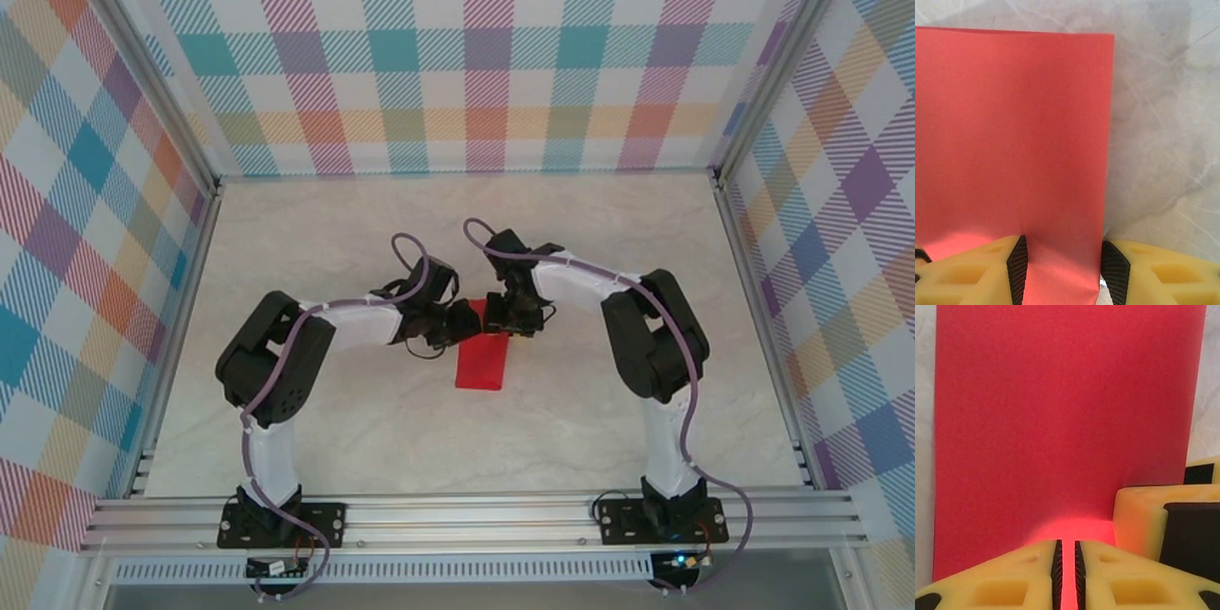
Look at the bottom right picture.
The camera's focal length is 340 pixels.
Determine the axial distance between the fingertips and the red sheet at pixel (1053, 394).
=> 2.5cm.
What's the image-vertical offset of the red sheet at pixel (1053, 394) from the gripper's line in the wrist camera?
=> Up 3.8cm.
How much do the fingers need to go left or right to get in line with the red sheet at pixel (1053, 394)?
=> Left 0.4cm.
